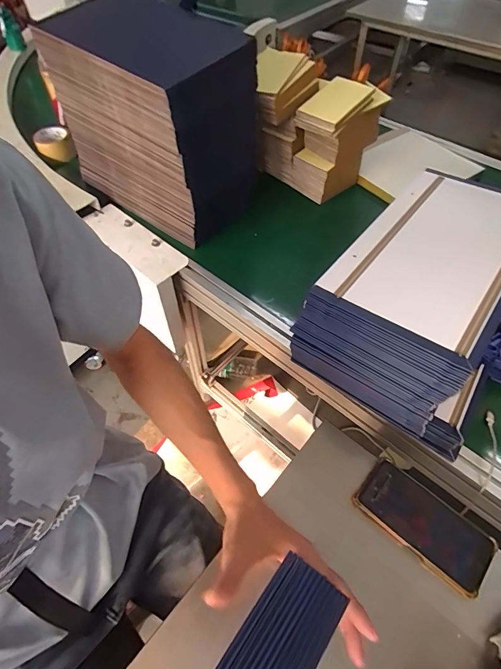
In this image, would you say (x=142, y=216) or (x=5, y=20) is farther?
(x=5, y=20)

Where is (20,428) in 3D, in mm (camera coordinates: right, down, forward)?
(-165, 67, 268)

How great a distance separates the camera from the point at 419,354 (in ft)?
1.394

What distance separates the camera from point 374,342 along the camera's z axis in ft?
1.502

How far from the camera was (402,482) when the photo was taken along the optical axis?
50.0 cm

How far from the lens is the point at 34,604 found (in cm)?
37.4

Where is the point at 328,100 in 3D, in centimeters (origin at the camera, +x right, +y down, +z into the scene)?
(16.7, -50.0, 79.7)

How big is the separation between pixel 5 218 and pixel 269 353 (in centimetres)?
53.7

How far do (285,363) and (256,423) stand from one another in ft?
1.498

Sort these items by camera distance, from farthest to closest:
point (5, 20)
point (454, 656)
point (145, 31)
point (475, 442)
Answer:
point (5, 20), point (145, 31), point (475, 442), point (454, 656)

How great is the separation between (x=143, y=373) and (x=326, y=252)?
0.602 metres

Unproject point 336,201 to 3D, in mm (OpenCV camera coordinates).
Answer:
(233, -357, 999)

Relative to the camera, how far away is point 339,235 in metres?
0.930

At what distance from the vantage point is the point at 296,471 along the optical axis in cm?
52.8

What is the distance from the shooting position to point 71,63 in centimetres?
67.6

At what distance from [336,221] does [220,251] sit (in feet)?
1.110

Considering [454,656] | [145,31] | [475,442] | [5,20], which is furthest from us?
[5,20]

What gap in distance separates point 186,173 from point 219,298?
9.34 inches

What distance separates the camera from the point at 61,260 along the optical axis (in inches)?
11.80

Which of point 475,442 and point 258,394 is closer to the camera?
point 475,442

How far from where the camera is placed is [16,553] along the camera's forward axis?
31.8 centimetres

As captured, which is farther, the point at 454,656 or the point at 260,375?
the point at 260,375

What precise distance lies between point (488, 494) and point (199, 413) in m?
0.438
